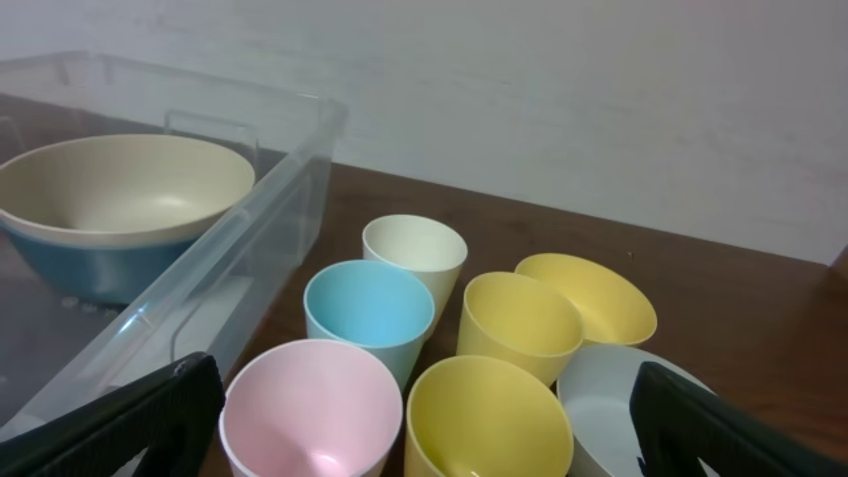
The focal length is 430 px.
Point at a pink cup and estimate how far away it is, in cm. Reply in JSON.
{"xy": [310, 419], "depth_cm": 23.8}
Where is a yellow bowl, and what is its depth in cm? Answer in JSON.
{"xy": [616, 310], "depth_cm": 39.0}
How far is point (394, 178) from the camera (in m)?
0.61
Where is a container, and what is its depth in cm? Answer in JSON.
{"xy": [168, 323], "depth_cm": 16.8}
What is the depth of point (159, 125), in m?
0.42
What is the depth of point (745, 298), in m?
0.49
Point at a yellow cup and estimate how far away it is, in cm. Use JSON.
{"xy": [486, 419], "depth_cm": 23.9}
